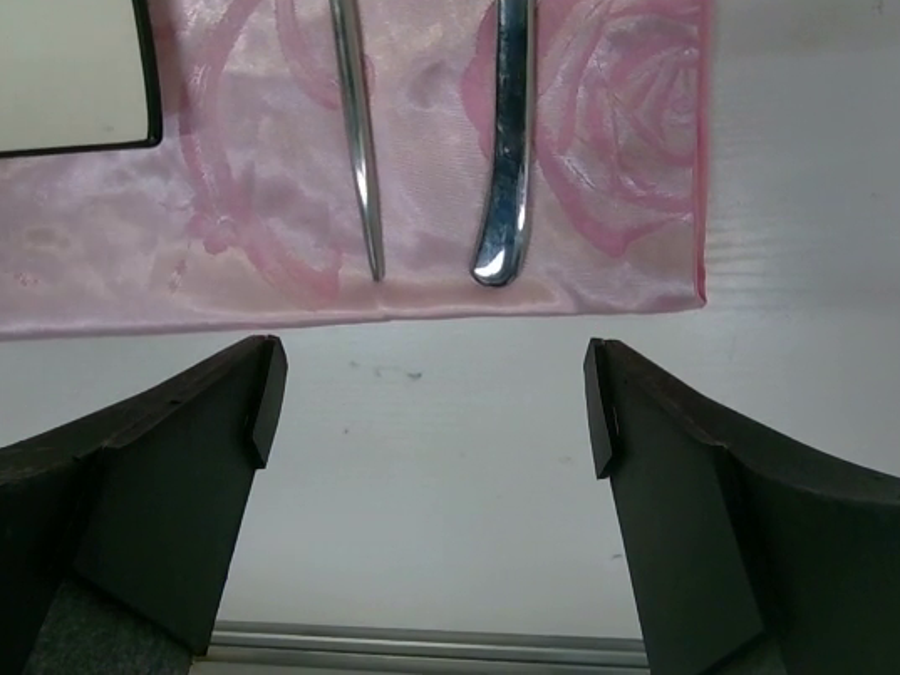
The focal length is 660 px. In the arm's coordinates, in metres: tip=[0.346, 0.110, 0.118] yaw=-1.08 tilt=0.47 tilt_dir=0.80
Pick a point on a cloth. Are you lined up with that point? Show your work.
Cloth: at (225, 226)
Going straight down, the gripper lands at: (485, 211)
Gap right in the image ≈ -0.098 m
Gap up in the image ≈ -0.009 m
Image right, in the arm's axes = (cos(yaw), sin(yaw)) = (cos(-1.08), sin(-1.08)) = (0.471, -0.882)
Image up, in the arm's axes = (-sin(yaw), cos(yaw)) = (0.882, 0.471)
Move = gap right · image right + gap up · image up = -0.098 · (0.471, -0.882) + (-0.009) · (0.882, 0.471) = (-0.054, 0.082) m
New position = tip + move = (0.346, 0.110) + (-0.054, 0.082) = (0.292, 0.192) m
Length of the move = √((-0.054)² + 0.082²) = 0.098 m
Lined up (within 0.02 m)? 0.098 ≥ 0.02, so no
